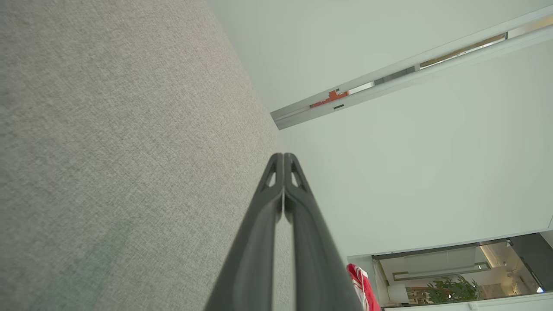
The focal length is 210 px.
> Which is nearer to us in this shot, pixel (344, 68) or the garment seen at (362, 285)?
the garment seen at (362, 285)
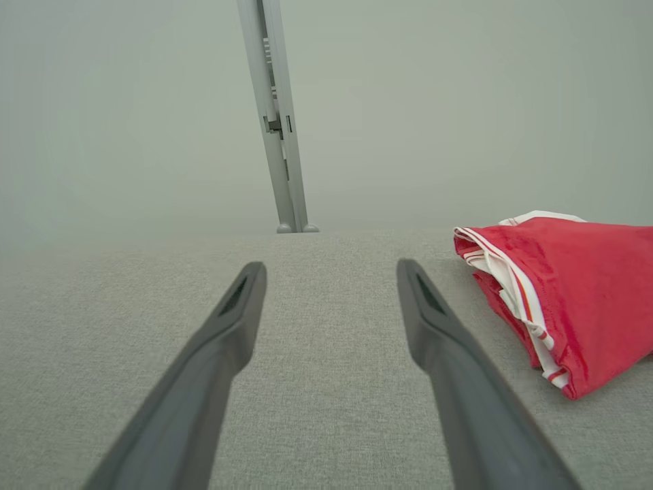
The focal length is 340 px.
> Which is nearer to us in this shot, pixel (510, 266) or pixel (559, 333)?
pixel (559, 333)
